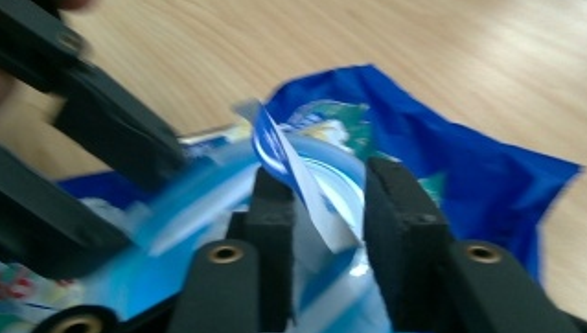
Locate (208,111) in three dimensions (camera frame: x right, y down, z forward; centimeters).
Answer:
(-4.3, -2.8, 20.5)

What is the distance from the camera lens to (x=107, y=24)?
0.26 metres

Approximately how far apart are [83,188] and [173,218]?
3.7 centimetres

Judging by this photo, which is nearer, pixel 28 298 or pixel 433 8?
pixel 28 298

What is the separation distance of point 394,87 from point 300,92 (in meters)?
0.04

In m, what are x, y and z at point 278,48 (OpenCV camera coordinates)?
(-0.009, -0.075, 0.255)

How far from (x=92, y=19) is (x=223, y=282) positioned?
0.845 ft

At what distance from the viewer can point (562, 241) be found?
6.67 inches

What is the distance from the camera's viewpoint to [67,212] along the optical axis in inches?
3.40

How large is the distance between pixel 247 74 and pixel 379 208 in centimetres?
16.6

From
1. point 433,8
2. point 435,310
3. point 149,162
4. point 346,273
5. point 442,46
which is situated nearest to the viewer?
point 435,310

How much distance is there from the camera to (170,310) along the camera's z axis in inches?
2.53

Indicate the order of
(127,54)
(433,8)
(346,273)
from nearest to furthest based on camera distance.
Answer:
1. (346,273)
2. (127,54)
3. (433,8)

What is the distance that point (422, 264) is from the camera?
0.236 feet

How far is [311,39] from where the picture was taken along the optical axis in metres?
0.27

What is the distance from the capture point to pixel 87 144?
11.9 cm

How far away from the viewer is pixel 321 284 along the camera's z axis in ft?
0.32

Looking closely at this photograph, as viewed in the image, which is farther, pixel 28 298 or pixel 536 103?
pixel 536 103

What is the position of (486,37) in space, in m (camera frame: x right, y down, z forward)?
(0.144, -0.096, 0.296)

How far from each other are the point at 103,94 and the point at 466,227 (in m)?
0.13

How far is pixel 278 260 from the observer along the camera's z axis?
7.3cm

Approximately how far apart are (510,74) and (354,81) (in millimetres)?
146

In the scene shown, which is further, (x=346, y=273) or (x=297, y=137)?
(x=297, y=137)
